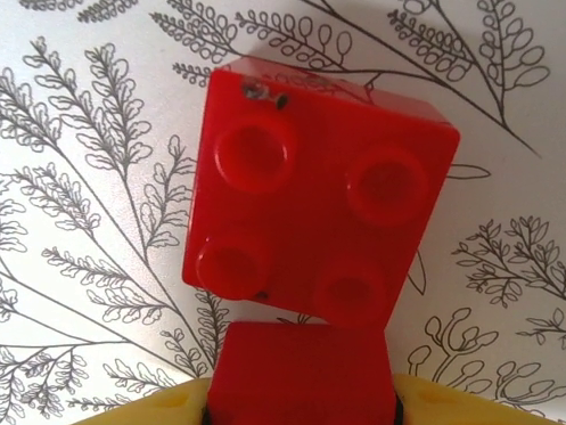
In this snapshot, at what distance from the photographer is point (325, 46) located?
69 millimetres

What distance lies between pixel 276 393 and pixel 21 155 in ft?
0.205

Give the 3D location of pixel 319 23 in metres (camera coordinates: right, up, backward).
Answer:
(0.006, 0.029, -0.068)

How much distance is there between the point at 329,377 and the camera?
0.257 feet

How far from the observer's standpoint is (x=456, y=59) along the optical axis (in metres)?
0.068

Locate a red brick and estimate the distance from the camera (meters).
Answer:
(298, 405), 0.075 meters

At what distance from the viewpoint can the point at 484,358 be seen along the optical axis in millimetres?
88

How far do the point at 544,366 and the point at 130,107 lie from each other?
94 millimetres

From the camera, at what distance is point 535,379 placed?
3.50 inches

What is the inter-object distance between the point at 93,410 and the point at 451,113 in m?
0.103

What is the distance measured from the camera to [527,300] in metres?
0.082

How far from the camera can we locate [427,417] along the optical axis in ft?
0.229

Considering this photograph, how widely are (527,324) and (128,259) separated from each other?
79 millimetres

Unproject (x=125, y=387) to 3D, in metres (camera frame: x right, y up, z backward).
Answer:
(-0.036, -0.041, -0.102)

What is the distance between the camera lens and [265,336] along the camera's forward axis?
0.087 metres

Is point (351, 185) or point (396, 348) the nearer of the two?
point (351, 185)

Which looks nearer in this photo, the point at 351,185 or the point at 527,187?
the point at 351,185
